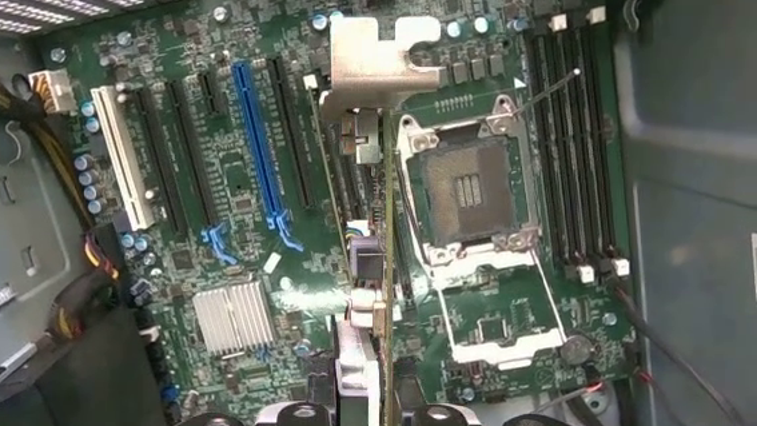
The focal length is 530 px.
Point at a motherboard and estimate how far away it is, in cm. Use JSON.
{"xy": [242, 200], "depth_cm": 32.1}
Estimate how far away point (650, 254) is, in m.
0.30
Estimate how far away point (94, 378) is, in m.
0.27
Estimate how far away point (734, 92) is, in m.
0.21
